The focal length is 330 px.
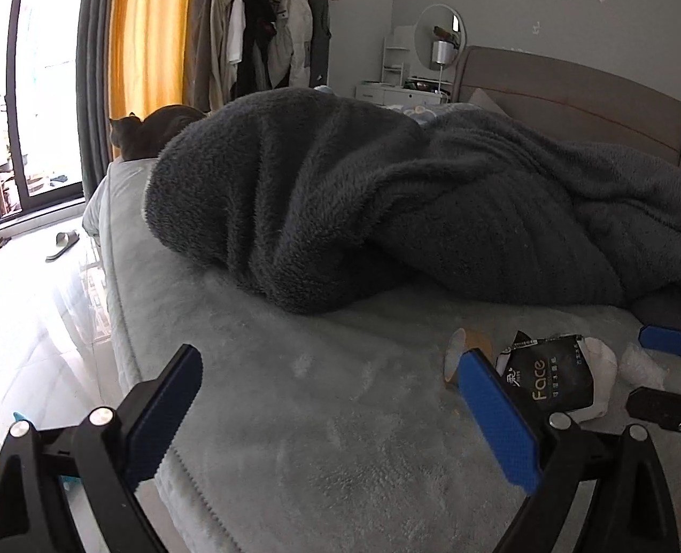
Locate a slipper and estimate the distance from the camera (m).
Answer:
[64, 243], 1.132 m

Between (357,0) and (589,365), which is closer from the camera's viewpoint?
(589,365)

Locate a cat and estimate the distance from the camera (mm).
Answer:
[155,131], 762 mm

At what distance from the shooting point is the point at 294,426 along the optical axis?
0.189 meters

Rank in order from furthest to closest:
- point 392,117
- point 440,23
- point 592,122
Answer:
point 440,23 → point 592,122 → point 392,117

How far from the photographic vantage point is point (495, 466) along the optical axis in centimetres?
16.3

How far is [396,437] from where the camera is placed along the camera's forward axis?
185 millimetres

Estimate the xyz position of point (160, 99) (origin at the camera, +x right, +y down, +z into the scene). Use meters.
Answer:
(-0.958, -0.935, 1.376)

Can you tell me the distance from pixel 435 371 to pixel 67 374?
915mm

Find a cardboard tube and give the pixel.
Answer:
[463,345]

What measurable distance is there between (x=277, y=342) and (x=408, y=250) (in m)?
0.132

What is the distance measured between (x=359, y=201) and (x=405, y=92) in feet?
7.019

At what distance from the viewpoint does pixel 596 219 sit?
36.2 centimetres

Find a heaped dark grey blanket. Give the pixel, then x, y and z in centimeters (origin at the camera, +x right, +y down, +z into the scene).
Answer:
(438, 209), at (8.4, -5.7, 26.8)

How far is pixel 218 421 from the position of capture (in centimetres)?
19.0

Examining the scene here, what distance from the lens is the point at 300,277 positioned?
25.5cm

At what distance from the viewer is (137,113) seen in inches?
51.03

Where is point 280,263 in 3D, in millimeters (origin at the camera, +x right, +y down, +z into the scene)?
(-47, -10, 252)

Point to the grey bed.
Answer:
(331,438)

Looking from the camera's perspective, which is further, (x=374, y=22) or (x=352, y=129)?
(x=374, y=22)

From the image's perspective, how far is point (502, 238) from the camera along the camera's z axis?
0.293m

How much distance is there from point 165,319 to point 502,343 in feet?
1.030
